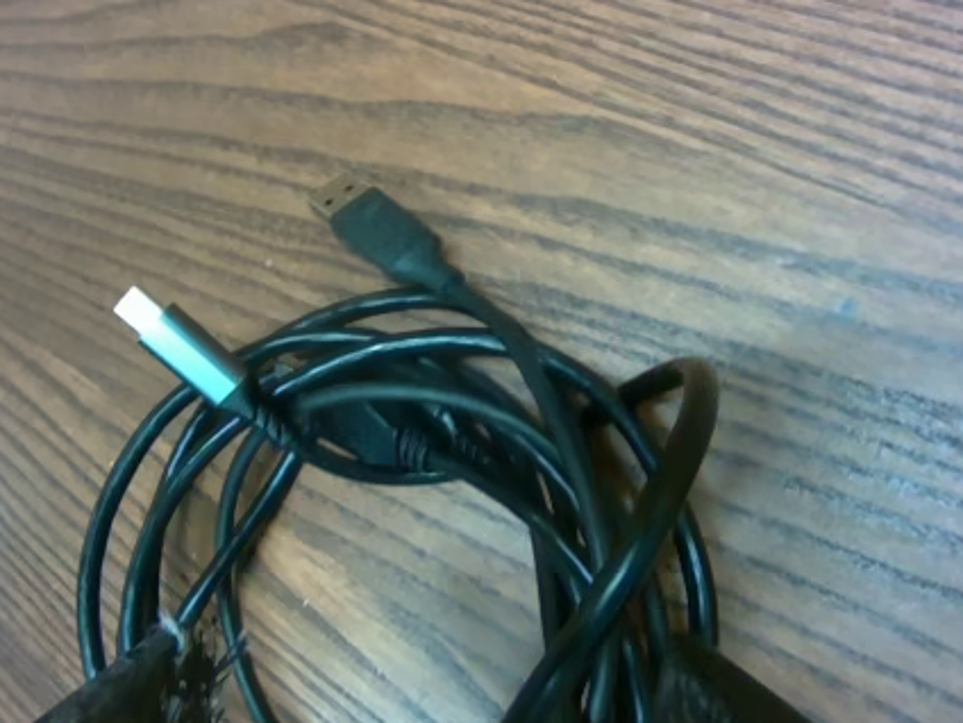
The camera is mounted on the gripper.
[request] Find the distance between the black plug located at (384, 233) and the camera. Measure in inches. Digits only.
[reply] 7.0
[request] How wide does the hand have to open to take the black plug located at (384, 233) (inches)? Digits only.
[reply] 0.6
